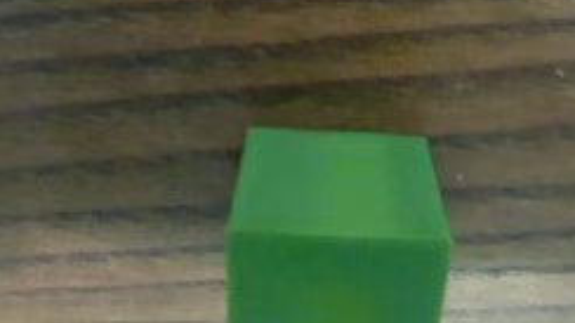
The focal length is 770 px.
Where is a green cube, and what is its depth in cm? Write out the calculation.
Location: (340, 239)
Endpoints: (227, 261), (446, 272)
Size in pixels = √((446 - 227)² + (272 - 261)²) = 219 px
True size ≈ 2.5 cm
Depth = focal length × true size / size in pixels = 770 × 2.5 / 219 = 8.8 cm
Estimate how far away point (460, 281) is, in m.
0.12
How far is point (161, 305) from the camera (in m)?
0.12
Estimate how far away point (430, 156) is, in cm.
10.6
